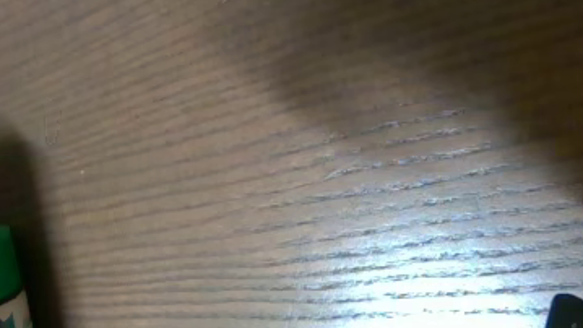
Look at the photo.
Of the spot at pixel <390, 317> and the spot at pixel <56, 122>, the more distant from the viewpoint is the spot at pixel <56, 122>.
The Euclidean distance from the spot at pixel <56, 122> to the spot at pixel <466, 82> measures 14.3 centimeters.
The camera is separated from the spot at pixel <7, 294> by 18.7 centimeters.
From the viewpoint of this photo, the spot at pixel <336, 143> is 14.8 centimeters away.
From the lens, the spot at pixel <466, 82> is about 13.1 centimeters away.
The distance from the camera to the spot at pixel <343, 83> is 14.4 centimeters.
The scene depth at the spot at pixel <552, 59> is 12.3 centimeters.
